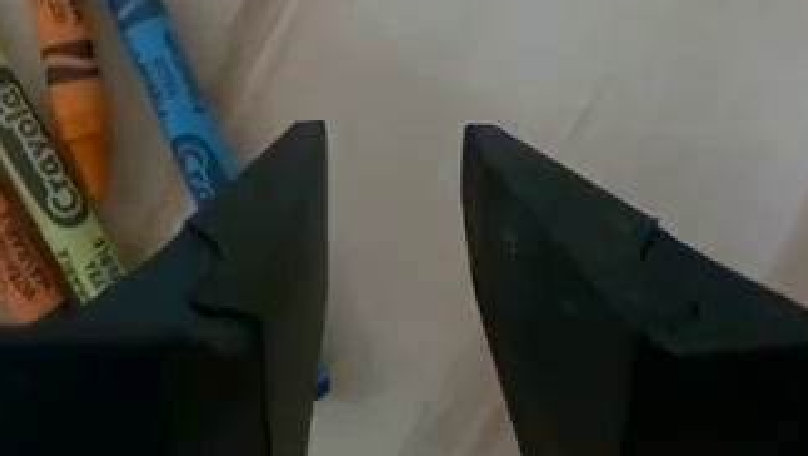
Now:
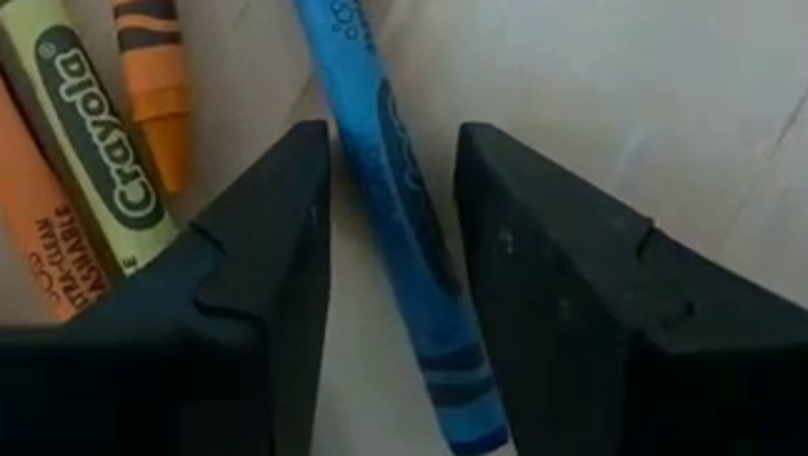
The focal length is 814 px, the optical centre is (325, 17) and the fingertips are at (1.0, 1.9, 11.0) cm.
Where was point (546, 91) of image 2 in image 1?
[394, 96]
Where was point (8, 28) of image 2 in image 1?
out of view
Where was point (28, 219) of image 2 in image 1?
out of view
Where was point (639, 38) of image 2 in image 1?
[466, 50]
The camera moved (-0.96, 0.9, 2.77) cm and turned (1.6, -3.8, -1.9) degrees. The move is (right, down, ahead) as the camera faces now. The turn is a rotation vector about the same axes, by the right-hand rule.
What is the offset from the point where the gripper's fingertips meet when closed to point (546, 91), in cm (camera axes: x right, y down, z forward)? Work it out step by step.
In image 1: (394, 96)
Lens distortion: small
Corrected for the turn = (394, 96) rotated by (-1.6, 3.8, 1.9) degrees = (446, 123)
Shift in x = 446 − 546 = -100 px
Pixels from centre = 446 − 325 = 121 px
Depth = (focal length × move right − pixels from centre × move ahead) / shift = (814 × (-0.96) − 121 × 2.77) / (-100) = (-781.44 − 335.17) / (-100) = -1116.61 / (-100) = 11.2 cm
Right of the camera = (x − centre x) × depth / focal length = (546 − 325) × 11.2 / 814 = 3.0 cm
Down from the camera = (y − centre y) × depth / focal length = (91 − 17) × 11.2 / 814 = 1.0 cm
Offset = (right, down, depth) − fingertips = (3.0, 1.0, 11.2) − (1.0, 1.9, 11.0) = (2.0, -0.9, 0.2) cm
Between the fingers? maybe
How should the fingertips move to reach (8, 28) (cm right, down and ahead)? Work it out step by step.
In image 1: out of view, so can't triangulate
Depth ≈ 10.7 cm
Right of the camera = (x − centre x) × depth / focal length = (8 − 325) × 10.7 / 814 = -4.2 cm
Down from the camera = (y − centre y) × depth / focal length = (28 − 17) × 10.7 / 814 = 0.1 cm
Offset = (right, down, depth) − fingertips = (-4.2, 0.1, 10.7) − (1.0, 1.9, 11.0) = (-5.2, -1.8, -0.3) cm
Between the fingers? no
